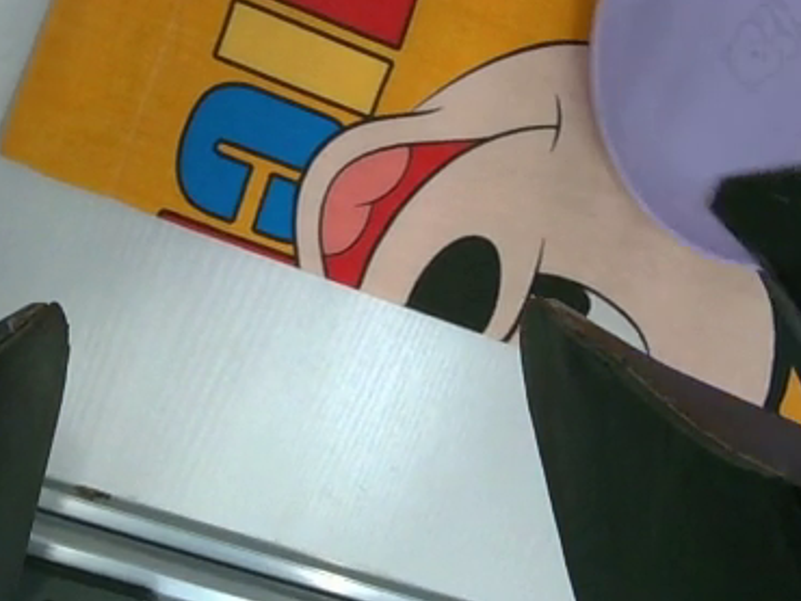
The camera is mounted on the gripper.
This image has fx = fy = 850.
How far are you from the plate at (x=782, y=16)? Measure from the fingertips. [millimetres]
348 mm
